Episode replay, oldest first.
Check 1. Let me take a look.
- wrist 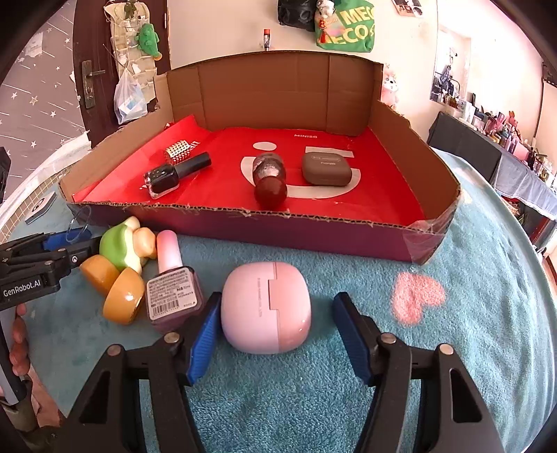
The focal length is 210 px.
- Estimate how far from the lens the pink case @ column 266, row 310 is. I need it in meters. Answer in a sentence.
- The depth is 0.092 m.
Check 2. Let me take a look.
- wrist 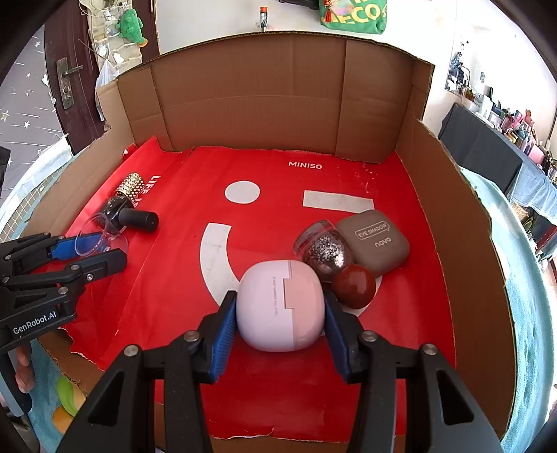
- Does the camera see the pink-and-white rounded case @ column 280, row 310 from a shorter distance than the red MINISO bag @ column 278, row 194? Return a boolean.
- True
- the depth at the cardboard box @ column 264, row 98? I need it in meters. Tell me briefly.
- Approximately 0.179 m.
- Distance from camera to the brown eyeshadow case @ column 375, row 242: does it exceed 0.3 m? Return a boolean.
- False
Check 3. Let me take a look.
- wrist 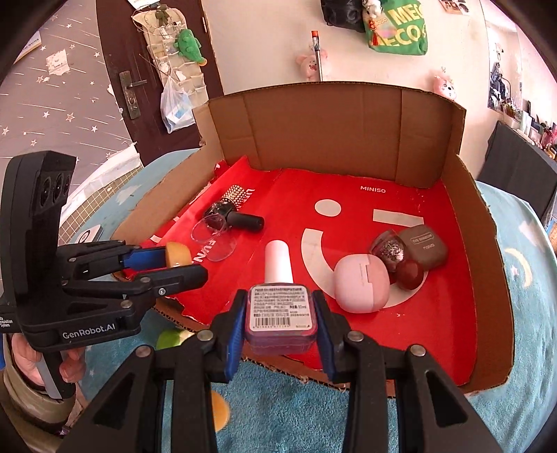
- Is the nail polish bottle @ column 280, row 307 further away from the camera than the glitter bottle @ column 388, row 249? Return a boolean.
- False
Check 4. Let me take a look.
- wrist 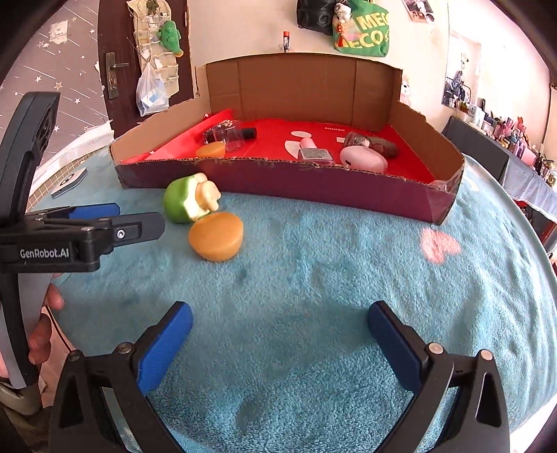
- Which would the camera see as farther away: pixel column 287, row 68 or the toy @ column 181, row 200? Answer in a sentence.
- Pixel column 287, row 68 lies farther out.
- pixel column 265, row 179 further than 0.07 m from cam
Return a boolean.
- True
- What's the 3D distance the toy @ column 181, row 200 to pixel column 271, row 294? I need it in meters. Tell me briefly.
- About 0.094 m.
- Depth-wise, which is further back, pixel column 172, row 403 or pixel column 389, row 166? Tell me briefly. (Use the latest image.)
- Looks like pixel column 389, row 166.
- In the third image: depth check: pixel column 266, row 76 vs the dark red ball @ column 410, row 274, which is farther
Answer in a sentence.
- Pixel column 266, row 76 is further away.
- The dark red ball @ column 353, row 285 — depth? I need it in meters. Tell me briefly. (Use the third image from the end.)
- Estimated at 0.110 m.
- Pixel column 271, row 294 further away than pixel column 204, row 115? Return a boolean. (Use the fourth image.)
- False
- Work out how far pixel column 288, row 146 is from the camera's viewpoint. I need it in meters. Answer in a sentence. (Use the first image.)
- The camera is 0.271 m from pixel column 288, row 146.
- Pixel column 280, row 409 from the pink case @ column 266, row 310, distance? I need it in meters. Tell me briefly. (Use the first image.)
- Roughly 0.051 m.
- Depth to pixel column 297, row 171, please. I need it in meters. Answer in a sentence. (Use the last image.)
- I'd say 0.150 m.
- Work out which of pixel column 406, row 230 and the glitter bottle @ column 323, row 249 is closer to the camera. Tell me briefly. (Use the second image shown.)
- Going with the glitter bottle @ column 323, row 249.
